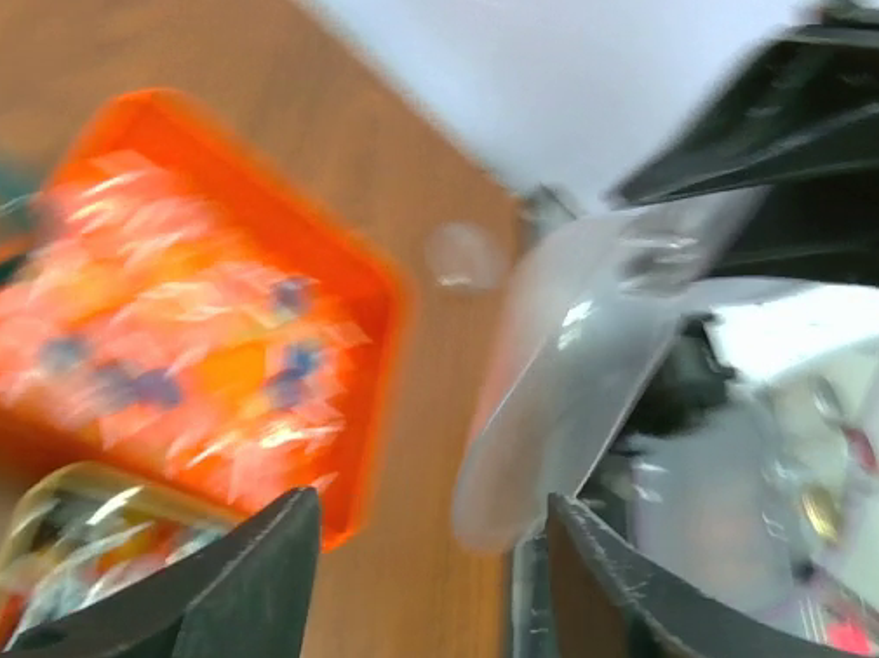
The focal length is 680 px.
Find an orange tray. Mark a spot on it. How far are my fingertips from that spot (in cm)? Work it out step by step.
Where the fingertips would meet: pixel (431, 504), depth ~ 14.8 cm
Orange tray: pixel (11, 411), depth ~ 24.0 cm
Forward = object depth - fingertip depth = 24.0 - 14.8 = 9.2 cm
Right of the fingertips ~ -15.5 cm
Down from the fingertips ~ -1.7 cm
Total distance = sqrt(forward**2 + right**2 + down**2) = sqrt(9.2**2 + (-15.5)**2 + (-1.7)**2) = 18.1 cm
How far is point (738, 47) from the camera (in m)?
0.632
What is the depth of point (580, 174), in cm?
75.9
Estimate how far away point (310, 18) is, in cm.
56.1
